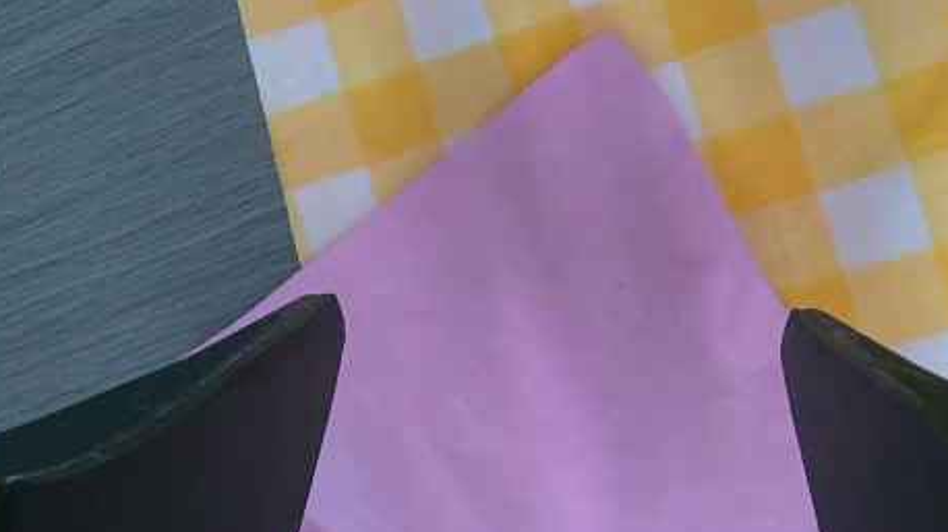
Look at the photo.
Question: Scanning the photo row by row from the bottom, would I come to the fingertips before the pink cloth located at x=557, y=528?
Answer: No.

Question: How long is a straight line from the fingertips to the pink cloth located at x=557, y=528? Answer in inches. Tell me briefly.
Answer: Around 4.9 inches, I'd say.

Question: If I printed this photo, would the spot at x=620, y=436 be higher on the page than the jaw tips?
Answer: No.

